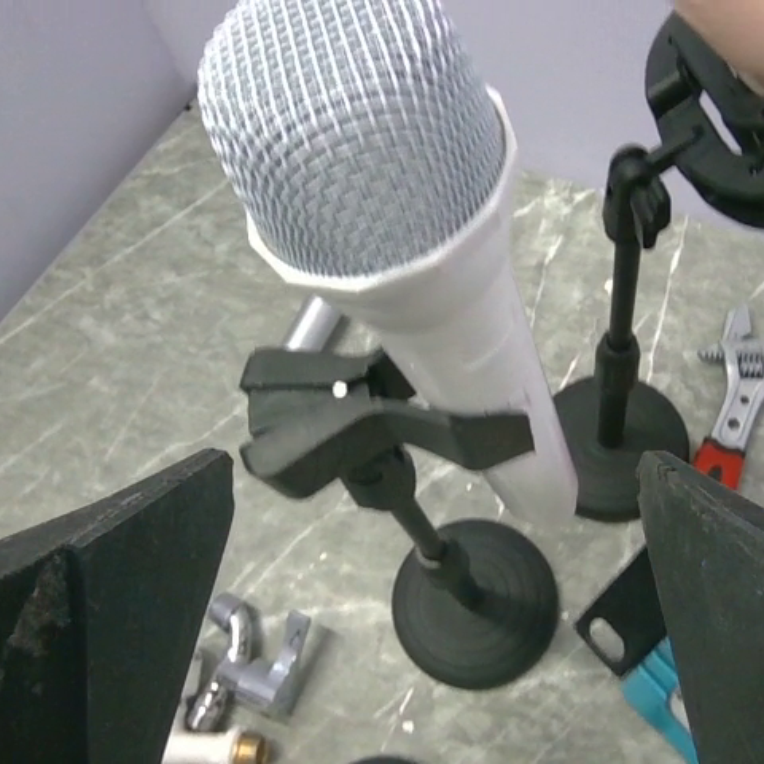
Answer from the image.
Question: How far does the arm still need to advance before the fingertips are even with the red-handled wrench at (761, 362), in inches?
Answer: 9.8

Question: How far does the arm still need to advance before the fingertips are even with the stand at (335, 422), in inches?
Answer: 1.1

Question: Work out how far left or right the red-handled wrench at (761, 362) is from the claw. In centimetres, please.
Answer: right by 22.4

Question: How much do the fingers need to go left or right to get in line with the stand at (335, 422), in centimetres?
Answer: left by 2.7

